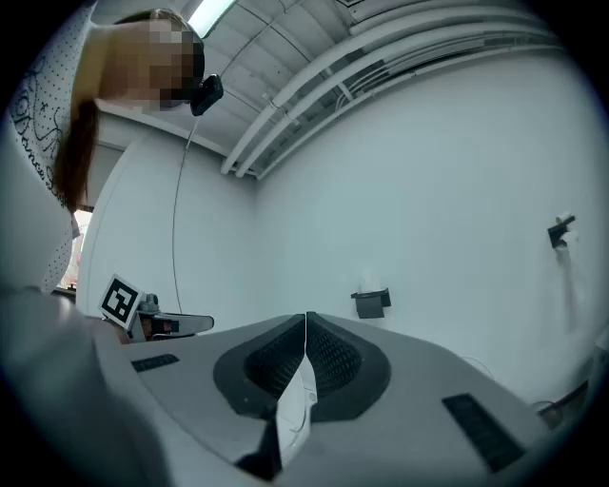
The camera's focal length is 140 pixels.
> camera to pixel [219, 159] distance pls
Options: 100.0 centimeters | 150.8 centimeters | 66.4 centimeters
150.8 centimeters
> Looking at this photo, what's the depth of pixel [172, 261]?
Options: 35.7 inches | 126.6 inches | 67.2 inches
35.7 inches
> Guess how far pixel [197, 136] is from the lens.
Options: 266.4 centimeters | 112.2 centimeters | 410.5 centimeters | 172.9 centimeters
112.2 centimeters
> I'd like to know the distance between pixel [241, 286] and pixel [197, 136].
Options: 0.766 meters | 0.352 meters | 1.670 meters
1.670 meters
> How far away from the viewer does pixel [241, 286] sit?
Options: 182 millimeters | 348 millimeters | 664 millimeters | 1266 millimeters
1266 millimeters
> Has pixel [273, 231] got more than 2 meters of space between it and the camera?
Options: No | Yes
No
